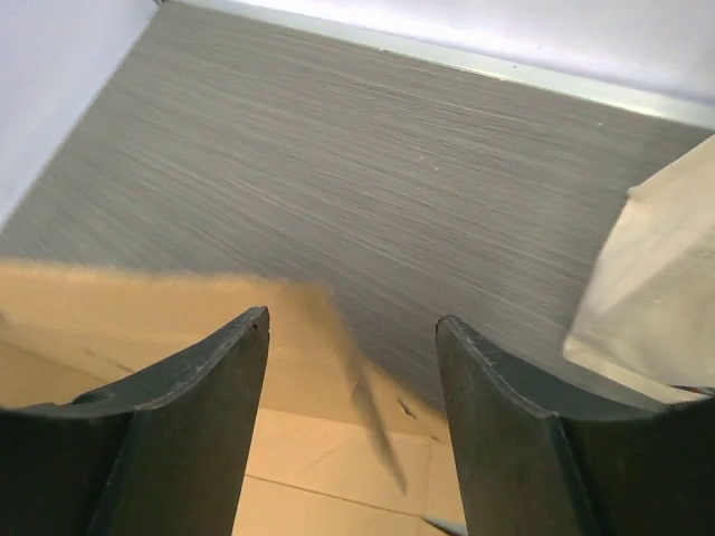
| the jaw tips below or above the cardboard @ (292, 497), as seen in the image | Above |
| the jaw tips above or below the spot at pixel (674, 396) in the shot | Above |
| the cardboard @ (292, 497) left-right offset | Left 5 centimeters |
